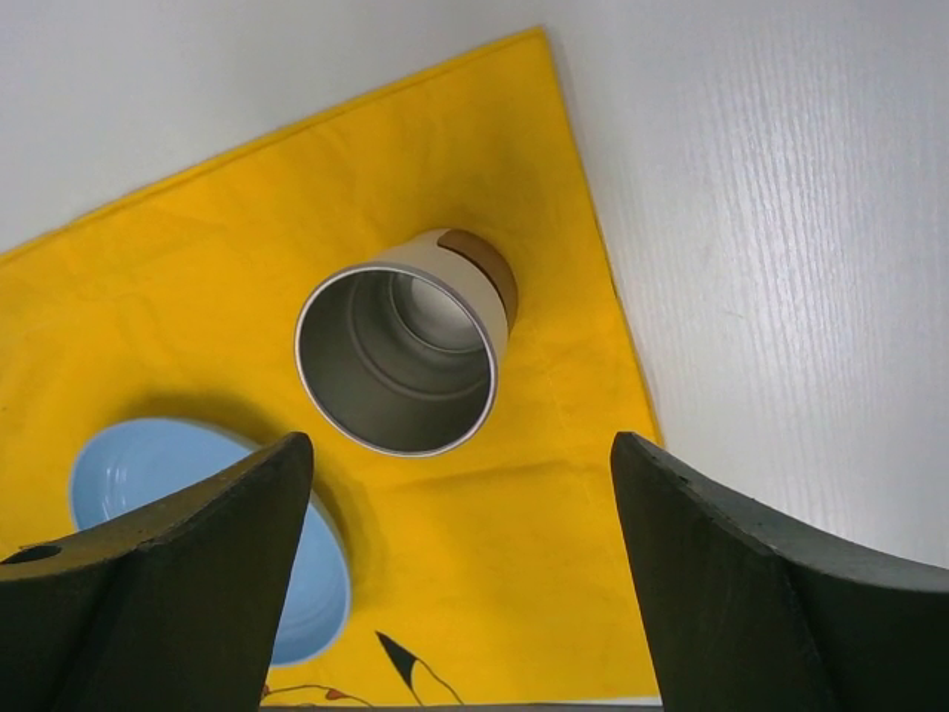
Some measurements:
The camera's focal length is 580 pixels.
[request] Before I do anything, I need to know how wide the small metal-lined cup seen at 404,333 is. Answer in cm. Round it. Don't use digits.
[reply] ten centimetres
